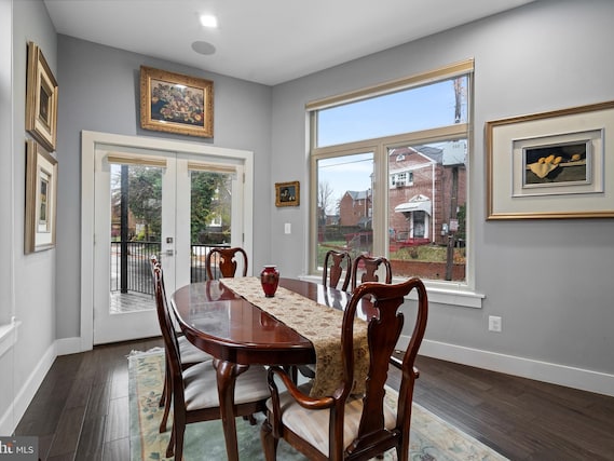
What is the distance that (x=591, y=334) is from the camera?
2539 mm

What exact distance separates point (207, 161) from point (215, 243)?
949 mm

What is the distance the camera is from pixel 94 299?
3.44 m

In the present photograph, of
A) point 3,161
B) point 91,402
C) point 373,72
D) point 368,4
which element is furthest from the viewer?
point 373,72

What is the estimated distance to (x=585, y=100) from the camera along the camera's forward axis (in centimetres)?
256

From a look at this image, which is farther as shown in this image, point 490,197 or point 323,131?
point 323,131

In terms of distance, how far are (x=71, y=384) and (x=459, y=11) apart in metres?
4.17

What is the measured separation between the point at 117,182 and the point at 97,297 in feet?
3.76

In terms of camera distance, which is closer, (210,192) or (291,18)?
(291,18)

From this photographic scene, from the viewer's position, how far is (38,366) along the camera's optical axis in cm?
260

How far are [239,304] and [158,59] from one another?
3073mm

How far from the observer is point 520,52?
2814 mm

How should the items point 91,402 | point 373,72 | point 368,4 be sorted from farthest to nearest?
1. point 373,72
2. point 368,4
3. point 91,402

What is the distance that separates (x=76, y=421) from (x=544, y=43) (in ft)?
13.7

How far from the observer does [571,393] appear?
98.2 inches

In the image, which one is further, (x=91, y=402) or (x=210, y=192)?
(x=210, y=192)

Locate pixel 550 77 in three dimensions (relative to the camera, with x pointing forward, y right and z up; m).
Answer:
(2.69, 1.87, 1.17)

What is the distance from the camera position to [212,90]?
3.99m

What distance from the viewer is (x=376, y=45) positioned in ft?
11.3

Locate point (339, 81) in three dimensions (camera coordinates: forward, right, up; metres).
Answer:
(3.86, 0.36, 1.63)

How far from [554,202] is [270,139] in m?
3.09

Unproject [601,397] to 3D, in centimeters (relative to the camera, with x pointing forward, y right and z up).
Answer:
(243, 203, -115)

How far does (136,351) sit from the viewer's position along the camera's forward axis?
130 inches
